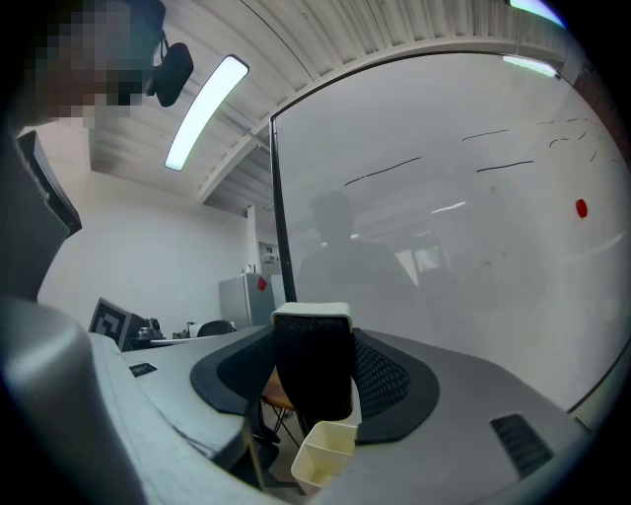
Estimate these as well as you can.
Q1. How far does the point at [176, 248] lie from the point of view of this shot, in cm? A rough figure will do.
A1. 177

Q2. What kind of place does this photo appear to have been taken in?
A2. An indoor office or workspace

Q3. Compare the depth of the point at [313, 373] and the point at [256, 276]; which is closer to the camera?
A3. point at [313, 373]

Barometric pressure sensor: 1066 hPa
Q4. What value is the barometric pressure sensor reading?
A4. The barometric pressure sensor reads 1066 hPa.

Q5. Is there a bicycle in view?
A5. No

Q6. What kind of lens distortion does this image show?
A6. Wide-angle fisheye distortion

